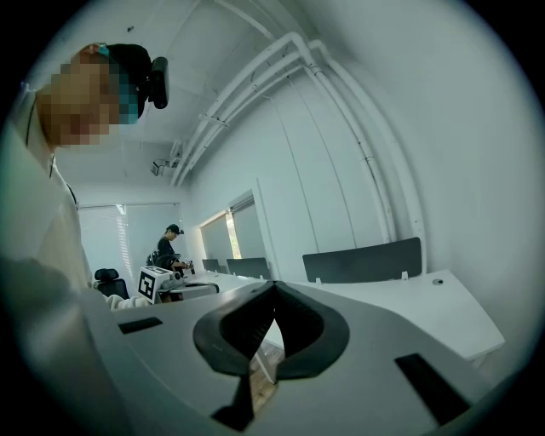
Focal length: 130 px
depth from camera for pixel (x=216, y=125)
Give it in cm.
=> ~148 cm
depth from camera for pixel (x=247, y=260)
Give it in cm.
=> ~143 cm
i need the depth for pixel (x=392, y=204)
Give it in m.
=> ~0.66 m
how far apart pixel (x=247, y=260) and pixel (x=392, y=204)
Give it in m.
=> ~1.45 m
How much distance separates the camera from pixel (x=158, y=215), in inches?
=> ~88 in
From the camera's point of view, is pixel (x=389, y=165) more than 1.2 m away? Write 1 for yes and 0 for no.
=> 0
